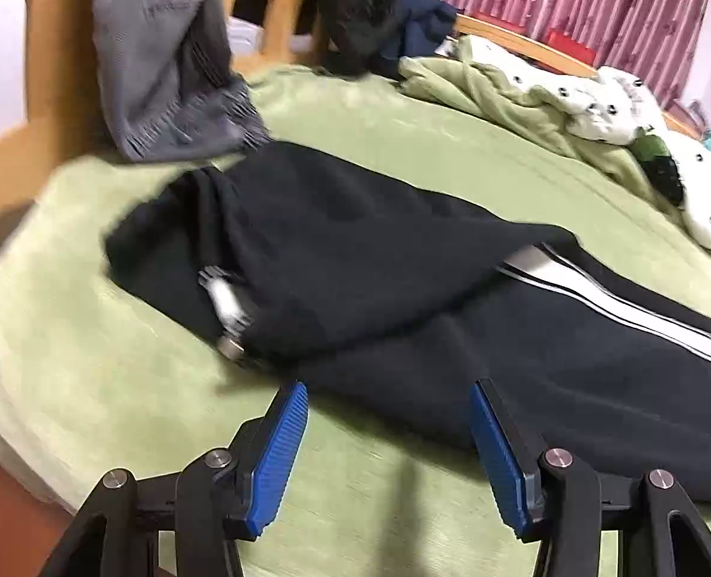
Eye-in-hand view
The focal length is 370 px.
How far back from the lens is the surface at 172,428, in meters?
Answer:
0.130 meters
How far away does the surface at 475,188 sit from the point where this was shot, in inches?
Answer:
15.9 inches
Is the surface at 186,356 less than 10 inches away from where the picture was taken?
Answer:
yep
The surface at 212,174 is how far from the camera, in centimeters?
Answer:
19.7 centimeters
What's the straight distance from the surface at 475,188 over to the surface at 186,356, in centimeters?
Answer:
36.1 centimeters
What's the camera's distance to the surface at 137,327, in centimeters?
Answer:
16.1 centimeters
